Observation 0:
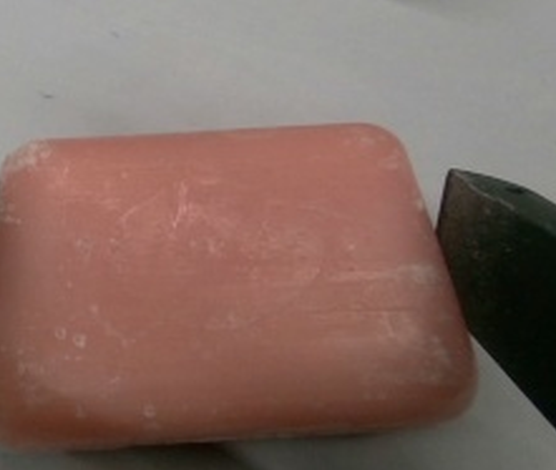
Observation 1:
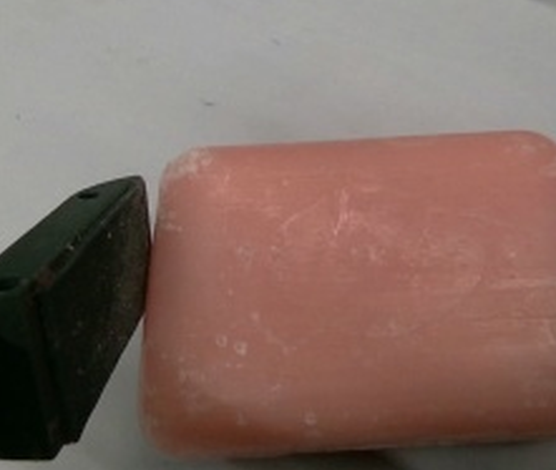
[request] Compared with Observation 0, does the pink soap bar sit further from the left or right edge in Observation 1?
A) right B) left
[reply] B)
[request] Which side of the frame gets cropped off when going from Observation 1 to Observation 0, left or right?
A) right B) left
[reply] B)
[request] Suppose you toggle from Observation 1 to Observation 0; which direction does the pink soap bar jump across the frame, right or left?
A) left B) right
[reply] A)
